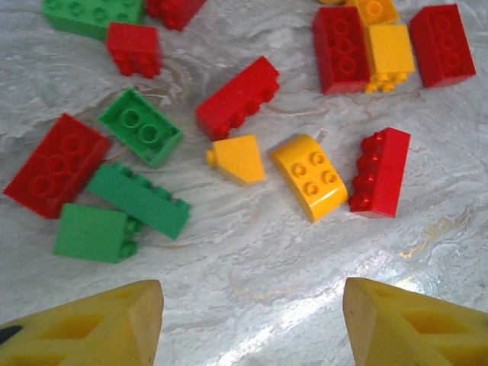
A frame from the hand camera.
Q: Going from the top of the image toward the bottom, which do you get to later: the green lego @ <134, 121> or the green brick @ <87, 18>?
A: the green lego
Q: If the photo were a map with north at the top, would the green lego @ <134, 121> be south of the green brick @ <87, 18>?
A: yes
